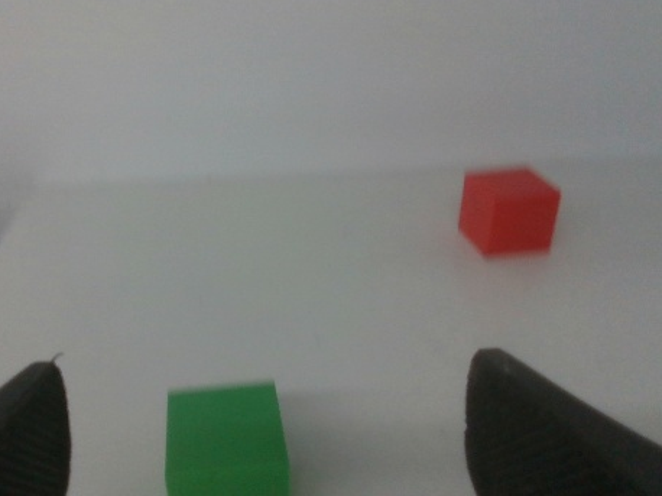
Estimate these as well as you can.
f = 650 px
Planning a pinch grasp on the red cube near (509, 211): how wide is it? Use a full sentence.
The width across the red cube near (509, 211) works out to 6.9 centimetres.
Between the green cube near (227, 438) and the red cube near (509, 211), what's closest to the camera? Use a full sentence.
Looking at the green cube near (227, 438) and the red cube near (509, 211), what sits nearer the lens is the green cube.
